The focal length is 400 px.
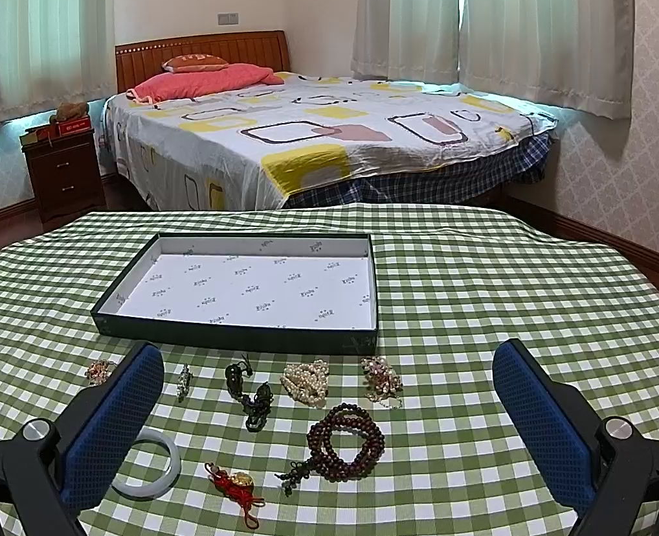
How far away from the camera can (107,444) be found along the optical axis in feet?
0.255

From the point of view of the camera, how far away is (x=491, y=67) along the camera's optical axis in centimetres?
159.6

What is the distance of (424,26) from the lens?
1.782 metres

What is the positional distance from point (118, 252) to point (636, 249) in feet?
6.327

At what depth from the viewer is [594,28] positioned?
113.0 cm

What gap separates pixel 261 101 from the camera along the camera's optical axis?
161.4 cm

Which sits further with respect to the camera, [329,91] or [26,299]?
[329,91]

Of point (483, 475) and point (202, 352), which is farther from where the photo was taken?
point (202, 352)

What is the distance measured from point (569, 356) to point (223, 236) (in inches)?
19.30

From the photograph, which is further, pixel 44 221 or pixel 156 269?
pixel 44 221

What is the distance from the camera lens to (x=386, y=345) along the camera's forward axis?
0.420m

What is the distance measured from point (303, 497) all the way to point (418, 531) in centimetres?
9.0

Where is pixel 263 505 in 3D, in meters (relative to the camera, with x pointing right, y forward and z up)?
(-0.049, 0.262, -0.182)

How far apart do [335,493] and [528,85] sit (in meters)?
1.772

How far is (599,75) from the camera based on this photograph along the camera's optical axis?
47.79 inches

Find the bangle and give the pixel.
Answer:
(155, 466)

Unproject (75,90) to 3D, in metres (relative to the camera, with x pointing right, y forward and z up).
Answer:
(-1.605, 1.949, 1.073)

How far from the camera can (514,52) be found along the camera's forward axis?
1463 millimetres
